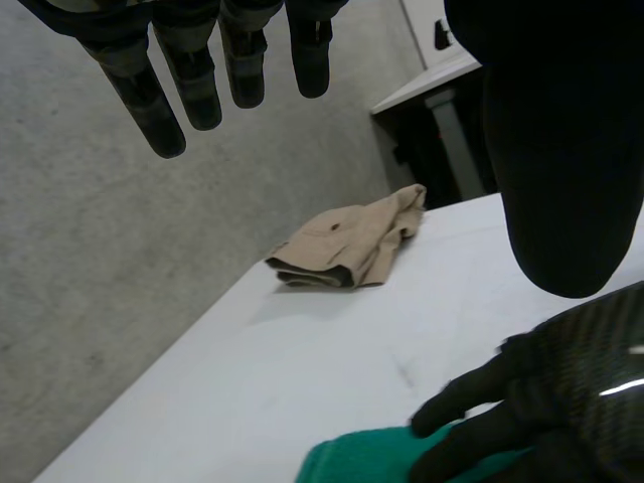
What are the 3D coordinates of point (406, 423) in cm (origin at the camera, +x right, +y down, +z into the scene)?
(7.0, 15.0, 33.0)

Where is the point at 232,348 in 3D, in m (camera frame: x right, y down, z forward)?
(-0.137, 0.158, 0.599)

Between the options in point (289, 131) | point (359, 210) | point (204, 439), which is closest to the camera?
point (204, 439)

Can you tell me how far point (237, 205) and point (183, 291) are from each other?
0.860ft

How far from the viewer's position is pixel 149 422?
52.3cm

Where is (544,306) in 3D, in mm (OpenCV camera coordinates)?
(213, 59, 376)

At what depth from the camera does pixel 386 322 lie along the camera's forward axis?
1.555ft

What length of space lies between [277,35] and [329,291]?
3.183 ft

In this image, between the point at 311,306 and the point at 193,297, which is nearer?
the point at 311,306

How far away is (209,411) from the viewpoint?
0.48 metres

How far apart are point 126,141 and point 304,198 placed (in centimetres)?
54.2

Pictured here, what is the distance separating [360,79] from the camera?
1694 millimetres

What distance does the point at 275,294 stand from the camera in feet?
2.35

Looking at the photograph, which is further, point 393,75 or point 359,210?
point 393,75

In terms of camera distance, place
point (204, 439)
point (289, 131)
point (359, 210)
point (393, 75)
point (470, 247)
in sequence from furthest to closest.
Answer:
point (393, 75) → point (289, 131) → point (359, 210) → point (470, 247) → point (204, 439)

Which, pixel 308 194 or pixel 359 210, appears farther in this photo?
pixel 308 194

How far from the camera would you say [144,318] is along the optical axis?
0.71m

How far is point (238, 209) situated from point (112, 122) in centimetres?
32.6

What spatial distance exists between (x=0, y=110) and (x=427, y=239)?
681 millimetres

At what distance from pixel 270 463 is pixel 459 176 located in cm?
153.1

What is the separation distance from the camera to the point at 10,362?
54.1 cm

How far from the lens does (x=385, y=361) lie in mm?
411

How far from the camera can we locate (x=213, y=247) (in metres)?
0.87
